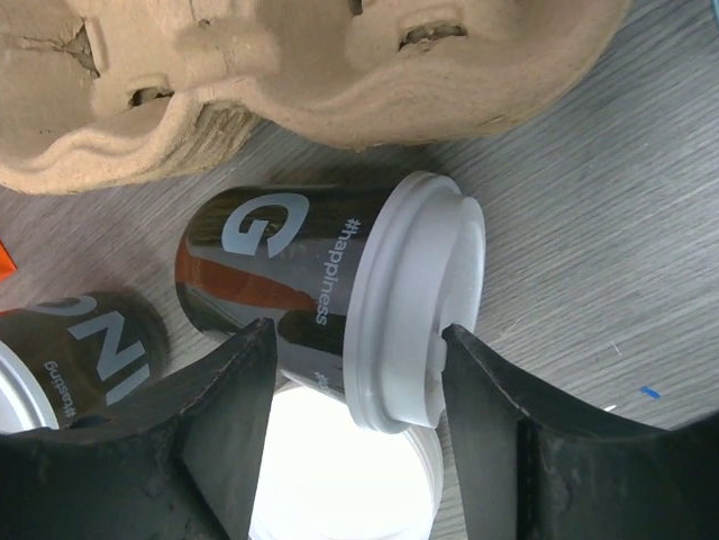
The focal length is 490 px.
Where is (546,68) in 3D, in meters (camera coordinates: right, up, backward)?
(0.042, 0.045, -0.107)

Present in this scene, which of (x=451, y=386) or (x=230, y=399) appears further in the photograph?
(x=451, y=386)

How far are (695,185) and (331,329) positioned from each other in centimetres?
14.5

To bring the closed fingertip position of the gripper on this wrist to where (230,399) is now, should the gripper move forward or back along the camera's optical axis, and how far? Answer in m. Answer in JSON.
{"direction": "back", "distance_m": 0.052}

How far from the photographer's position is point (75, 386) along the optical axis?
0.20 m

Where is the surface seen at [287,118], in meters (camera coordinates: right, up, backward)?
(-0.019, 0.040, -0.130)

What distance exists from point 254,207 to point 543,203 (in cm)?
11.2

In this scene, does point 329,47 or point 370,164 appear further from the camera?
point 370,164

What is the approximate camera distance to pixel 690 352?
18.9 centimetres

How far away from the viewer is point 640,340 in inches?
7.64

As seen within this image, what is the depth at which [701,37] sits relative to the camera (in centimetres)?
16.5

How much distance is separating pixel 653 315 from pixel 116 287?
266 mm

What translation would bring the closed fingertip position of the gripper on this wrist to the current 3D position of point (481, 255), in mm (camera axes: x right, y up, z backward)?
(44, 25, -22)

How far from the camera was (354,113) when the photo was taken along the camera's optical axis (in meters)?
0.12

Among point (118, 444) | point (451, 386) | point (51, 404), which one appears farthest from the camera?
point (51, 404)

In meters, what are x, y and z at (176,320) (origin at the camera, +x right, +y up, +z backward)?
(-0.099, -0.027, -0.264)

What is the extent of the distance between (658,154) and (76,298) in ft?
0.86

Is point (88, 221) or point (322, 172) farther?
point (88, 221)

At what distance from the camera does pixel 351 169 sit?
0.21 m

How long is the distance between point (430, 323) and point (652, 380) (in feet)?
0.41

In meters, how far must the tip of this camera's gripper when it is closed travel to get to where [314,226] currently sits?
0.04

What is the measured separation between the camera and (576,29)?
0.10m

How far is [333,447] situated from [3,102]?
177mm

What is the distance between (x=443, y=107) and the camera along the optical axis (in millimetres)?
117

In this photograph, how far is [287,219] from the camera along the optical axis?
15.7 centimetres

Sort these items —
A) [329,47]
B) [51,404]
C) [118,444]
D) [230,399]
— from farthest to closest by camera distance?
[51,404], [329,47], [230,399], [118,444]

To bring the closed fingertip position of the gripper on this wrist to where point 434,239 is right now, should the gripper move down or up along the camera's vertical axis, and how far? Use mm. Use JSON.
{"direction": "up", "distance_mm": 28}
